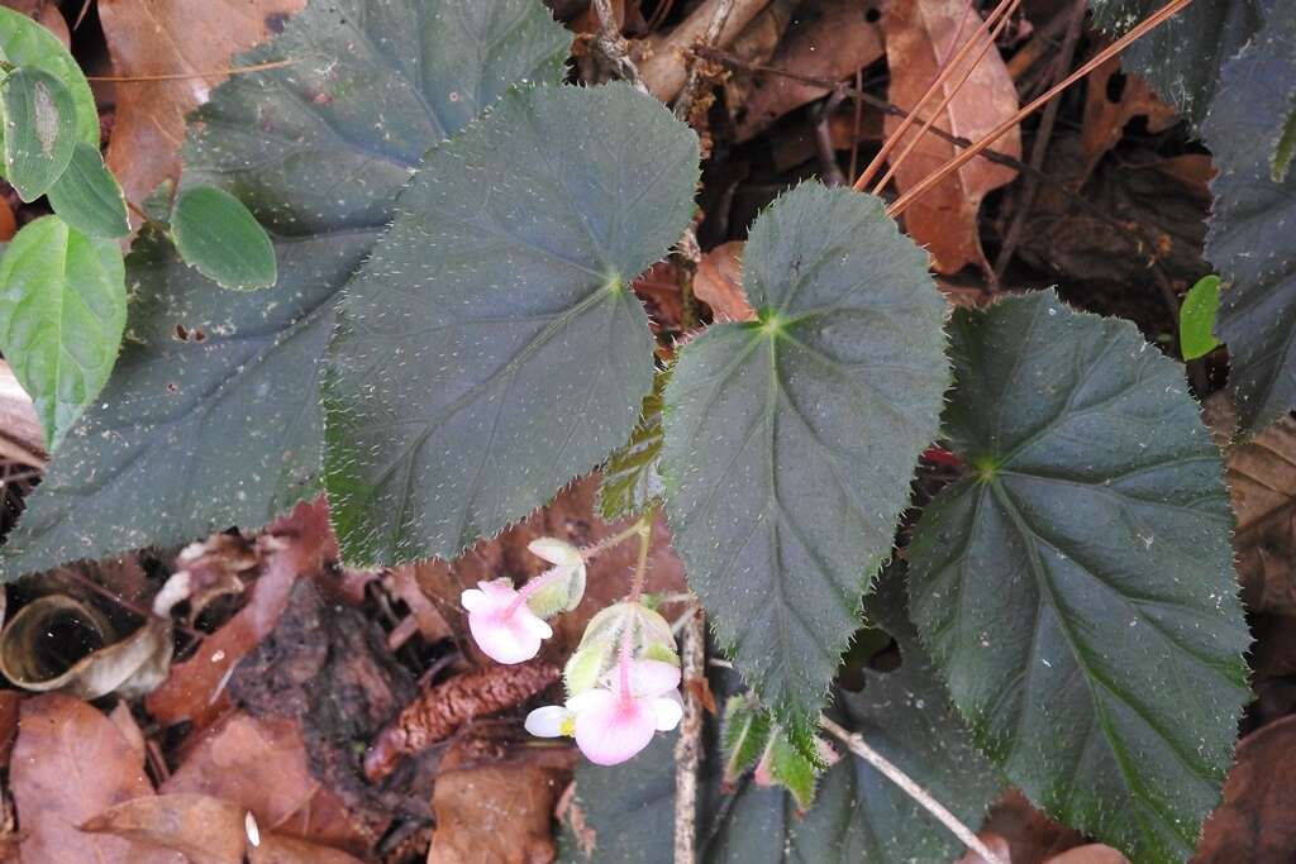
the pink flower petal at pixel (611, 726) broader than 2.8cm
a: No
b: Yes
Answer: a
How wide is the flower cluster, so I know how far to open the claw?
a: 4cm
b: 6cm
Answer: a
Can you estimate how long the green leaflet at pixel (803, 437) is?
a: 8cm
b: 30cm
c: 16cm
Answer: a
